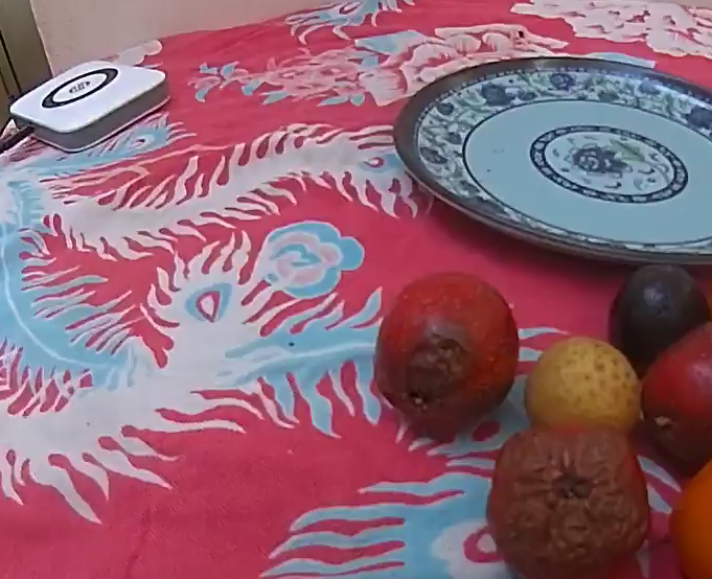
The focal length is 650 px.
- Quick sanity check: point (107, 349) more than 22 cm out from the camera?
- no
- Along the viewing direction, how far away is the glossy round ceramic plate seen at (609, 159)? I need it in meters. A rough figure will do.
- 0.21 m
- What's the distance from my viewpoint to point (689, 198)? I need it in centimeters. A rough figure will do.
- 19 cm
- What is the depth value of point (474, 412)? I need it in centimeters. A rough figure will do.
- 13 cm
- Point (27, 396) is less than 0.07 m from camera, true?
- no
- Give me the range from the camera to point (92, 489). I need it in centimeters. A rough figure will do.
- 14 cm
